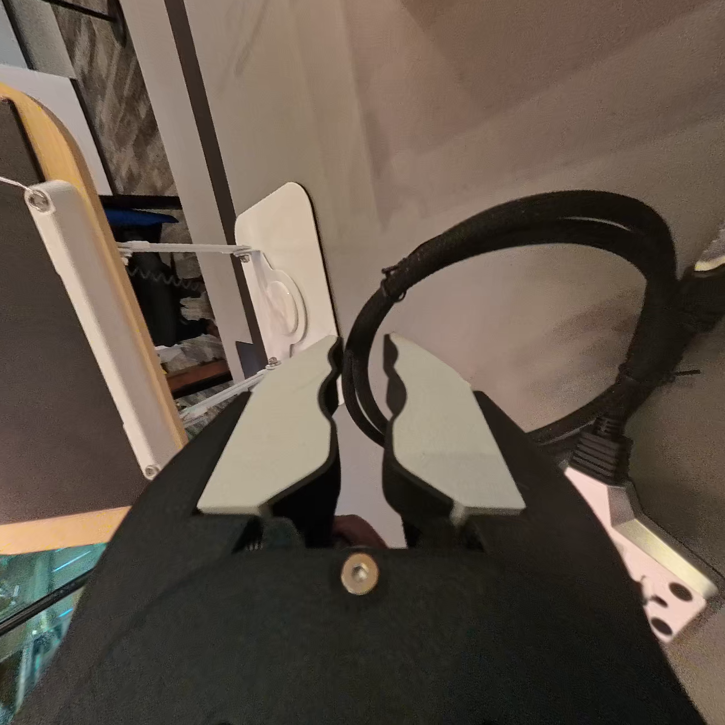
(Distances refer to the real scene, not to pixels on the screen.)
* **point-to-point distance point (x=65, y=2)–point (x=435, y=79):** 331.8 centimeters
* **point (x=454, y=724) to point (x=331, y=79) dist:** 30.7 centimeters
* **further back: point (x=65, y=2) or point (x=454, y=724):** point (x=65, y=2)
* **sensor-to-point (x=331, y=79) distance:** 21.8 centimeters
